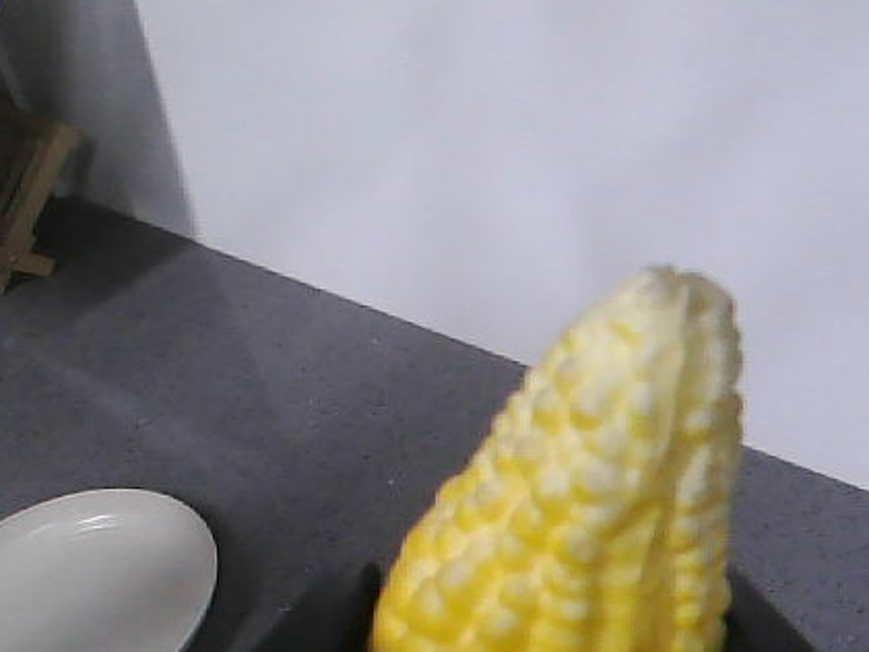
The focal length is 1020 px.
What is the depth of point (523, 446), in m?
0.10
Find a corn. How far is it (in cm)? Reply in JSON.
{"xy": [548, 630], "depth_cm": 9.3}
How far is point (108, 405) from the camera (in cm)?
86.2
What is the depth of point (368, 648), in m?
0.10
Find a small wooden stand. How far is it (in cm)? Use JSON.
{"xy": [15, 151], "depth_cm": 104.2}
